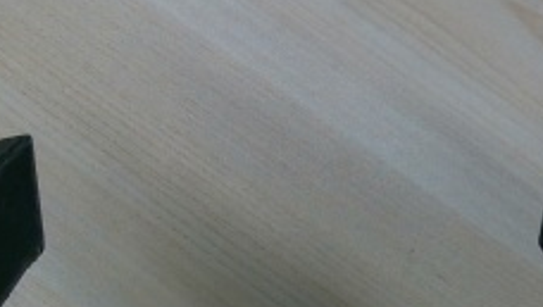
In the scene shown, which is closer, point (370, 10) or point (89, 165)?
point (89, 165)

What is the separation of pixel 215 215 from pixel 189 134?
25 mm

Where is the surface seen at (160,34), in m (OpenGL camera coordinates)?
(-0.034, 0.037, -0.155)

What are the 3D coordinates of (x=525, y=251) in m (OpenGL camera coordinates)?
(0.072, -0.027, -0.153)

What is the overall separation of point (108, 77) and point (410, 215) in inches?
3.81

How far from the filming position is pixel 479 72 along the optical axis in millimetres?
164

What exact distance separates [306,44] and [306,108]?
21 millimetres

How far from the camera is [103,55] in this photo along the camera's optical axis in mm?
152

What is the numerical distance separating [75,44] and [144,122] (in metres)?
0.033

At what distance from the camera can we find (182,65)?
0.154 metres

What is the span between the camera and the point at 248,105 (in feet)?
0.503

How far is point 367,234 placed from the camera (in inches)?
5.84

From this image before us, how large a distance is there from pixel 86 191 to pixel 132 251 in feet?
0.069

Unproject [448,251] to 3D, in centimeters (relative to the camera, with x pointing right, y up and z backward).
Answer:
(5.0, -2.7, -15.1)

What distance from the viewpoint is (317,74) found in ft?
0.518

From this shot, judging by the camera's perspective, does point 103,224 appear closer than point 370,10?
Yes

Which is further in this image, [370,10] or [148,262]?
[370,10]

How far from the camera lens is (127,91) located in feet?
0.492

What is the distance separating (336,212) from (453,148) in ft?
0.135

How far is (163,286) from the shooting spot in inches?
5.47

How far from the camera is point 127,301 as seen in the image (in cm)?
13.7
